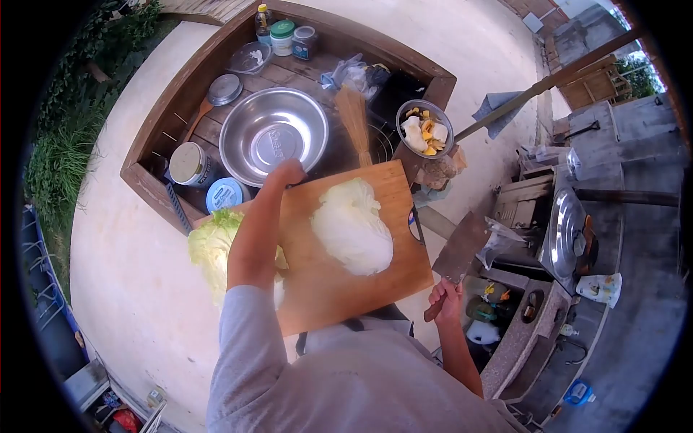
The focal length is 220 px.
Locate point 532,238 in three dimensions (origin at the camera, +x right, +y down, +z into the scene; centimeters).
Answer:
(108.8, 15.0, 112.0)

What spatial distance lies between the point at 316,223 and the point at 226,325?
0.326 metres

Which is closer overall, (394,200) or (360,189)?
(360,189)

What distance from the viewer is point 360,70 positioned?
2.318 ft

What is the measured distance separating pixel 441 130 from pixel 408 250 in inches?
14.29

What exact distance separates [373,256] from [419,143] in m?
0.329

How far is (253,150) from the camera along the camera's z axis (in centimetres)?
71.0

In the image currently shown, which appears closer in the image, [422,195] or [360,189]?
[360,189]

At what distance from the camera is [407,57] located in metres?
0.657

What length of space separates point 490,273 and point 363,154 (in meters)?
1.554

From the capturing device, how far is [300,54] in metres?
0.746

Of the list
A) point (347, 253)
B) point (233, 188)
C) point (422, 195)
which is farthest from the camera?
point (422, 195)

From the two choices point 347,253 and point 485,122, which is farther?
point 485,122

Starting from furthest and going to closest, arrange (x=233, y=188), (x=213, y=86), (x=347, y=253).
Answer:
(x=213, y=86)
(x=233, y=188)
(x=347, y=253)

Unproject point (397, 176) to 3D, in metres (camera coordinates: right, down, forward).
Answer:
(0.094, -0.103, 0.586)

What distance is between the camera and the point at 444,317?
471mm

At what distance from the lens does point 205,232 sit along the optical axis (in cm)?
38.7

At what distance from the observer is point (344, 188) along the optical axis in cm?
51.4

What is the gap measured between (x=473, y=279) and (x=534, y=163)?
1.224m

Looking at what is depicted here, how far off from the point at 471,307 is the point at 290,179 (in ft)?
6.337

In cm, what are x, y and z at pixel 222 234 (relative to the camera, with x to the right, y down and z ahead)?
(-30.0, 4.2, 40.5)

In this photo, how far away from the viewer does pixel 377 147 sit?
0.753 metres

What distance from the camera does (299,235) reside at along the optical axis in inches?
20.78
